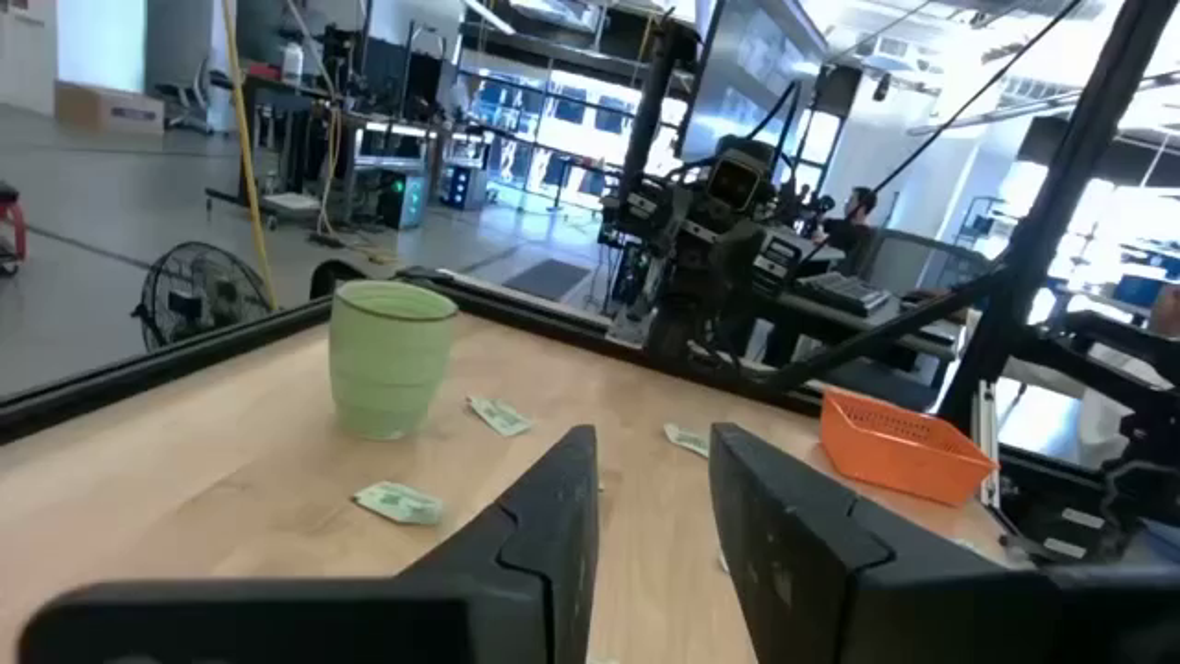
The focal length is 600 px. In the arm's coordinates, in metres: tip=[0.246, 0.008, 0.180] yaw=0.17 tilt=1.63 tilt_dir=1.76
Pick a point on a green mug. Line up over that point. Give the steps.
Green mug: pixel (391, 331)
Where the gripper would land: below the image
Error right in the image ≈ -0.128 m
Error up in the image ≈ 0.291 m
Image right, in the arm's axes = (cos(yaw), sin(yaw)) = (cos(0.17), sin(0.17)) = (0.986, 0.169)
Image up, in the arm's axes = (-sin(yaw), cos(yaw)) = (-0.169, 0.986)
Move = error right · image right + error up · image up = -0.128 · (0.986, 0.169) + 0.291 · (-0.169, 0.986) = (-0.175, 0.265) m
Target = tip + move = (0.246, 0.008) + (-0.175, 0.265) = (0.071, 0.273) m
Distance to move = √((-0.175)² + 0.265²) = 0.318 m
Lined up already (within 0.02 m)? 0.318 ≥ 0.02, so no
